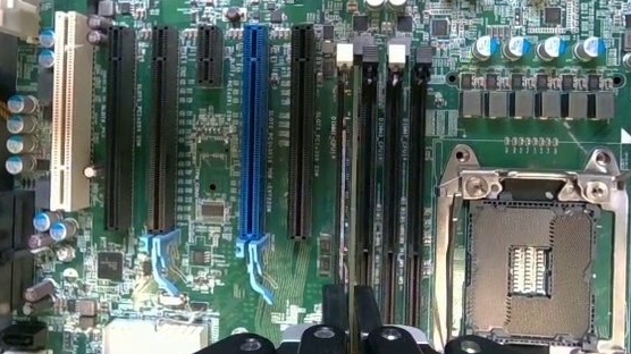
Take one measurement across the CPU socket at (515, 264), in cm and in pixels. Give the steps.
Physical size ≈ 7.9 cm
Opposite edges: (433, 262), (628, 268)
Size in the image = sqrt((628 - 433)^2 + (268 - 262)^2) = 195 px
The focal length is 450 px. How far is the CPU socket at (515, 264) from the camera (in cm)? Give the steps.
Depth = focal length * physical size / size in the image = 450 * 7.9 / 195 = 18.2 cm
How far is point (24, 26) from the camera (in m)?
0.197
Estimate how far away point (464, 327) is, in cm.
18.6
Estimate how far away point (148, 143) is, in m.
0.201
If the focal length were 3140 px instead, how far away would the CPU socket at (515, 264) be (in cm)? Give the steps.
Depth = focal length * physical size / size in the image = 3140 * 7.9 / 195 = 127.2 cm
